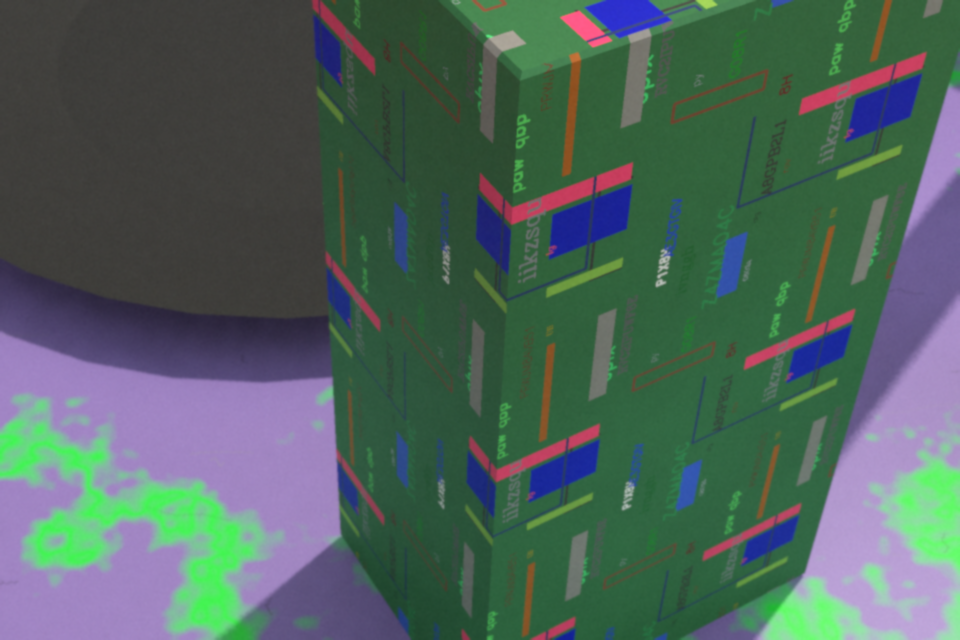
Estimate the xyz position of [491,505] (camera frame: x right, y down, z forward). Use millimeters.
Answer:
(2, 33, 278)

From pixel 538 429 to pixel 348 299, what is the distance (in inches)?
2.22

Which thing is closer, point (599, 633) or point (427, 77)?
point (427, 77)

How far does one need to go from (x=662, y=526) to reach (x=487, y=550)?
0.044 metres

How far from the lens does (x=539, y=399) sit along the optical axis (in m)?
0.263

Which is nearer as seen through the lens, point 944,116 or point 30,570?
point 30,570

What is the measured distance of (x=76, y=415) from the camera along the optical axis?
39.6 centimetres

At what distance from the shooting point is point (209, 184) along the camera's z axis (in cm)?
45.5

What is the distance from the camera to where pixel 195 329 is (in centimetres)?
41.9

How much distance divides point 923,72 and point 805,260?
0.127 feet

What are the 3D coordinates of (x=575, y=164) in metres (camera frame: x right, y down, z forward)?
(0.014, -0.023, 0.229)

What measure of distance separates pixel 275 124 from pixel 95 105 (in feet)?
0.183

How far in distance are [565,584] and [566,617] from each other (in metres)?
0.012

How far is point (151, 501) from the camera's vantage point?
37.7 centimetres

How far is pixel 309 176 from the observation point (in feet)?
1.506

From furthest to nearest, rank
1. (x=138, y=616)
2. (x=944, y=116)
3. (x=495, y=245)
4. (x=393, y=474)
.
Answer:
(x=944, y=116) → (x=138, y=616) → (x=393, y=474) → (x=495, y=245)

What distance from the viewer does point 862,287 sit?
0.974ft

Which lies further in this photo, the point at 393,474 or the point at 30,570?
the point at 30,570

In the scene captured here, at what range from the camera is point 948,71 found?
26.6cm

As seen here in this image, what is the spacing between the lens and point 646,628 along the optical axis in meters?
0.340

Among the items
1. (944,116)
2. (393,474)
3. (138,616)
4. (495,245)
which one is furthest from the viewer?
(944,116)

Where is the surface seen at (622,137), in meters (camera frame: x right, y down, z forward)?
(0.021, -0.027, 0.231)

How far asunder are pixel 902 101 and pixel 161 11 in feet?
1.030
